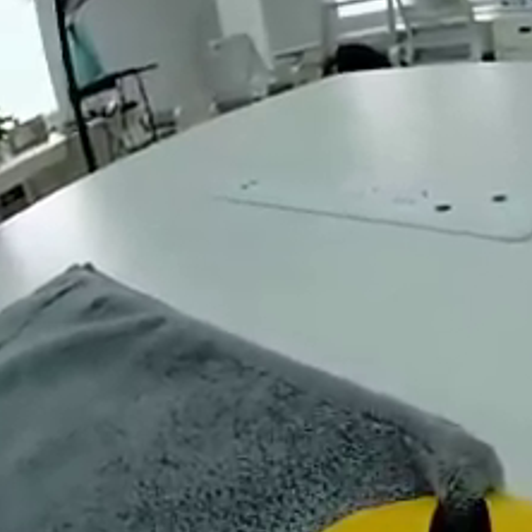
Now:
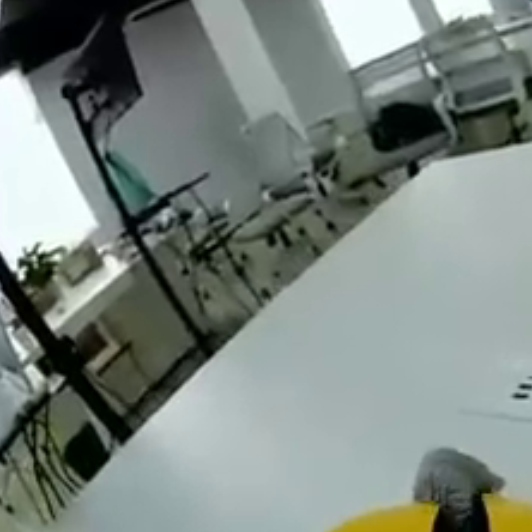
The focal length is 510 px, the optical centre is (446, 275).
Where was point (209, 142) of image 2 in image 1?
[181, 54]
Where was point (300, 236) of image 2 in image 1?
hidden
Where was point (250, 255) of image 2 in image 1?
hidden
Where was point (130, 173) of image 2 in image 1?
[86, 45]
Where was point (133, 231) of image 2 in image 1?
[76, 106]
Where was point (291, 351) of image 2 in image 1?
[126, 171]
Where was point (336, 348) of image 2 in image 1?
[155, 168]
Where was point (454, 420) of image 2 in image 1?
[185, 200]
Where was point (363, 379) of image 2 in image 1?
[154, 182]
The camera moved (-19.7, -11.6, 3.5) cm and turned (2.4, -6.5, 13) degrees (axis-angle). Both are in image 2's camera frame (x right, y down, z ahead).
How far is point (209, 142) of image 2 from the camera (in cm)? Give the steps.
Match in image 1: (181, 54)
Lens distortion: too large to triangulate
Depth by eye ~ 446.9 cm
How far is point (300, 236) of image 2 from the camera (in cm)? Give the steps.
Match in image 1: hidden, so can't triangulate
Depth by eye ~ 334.1 cm
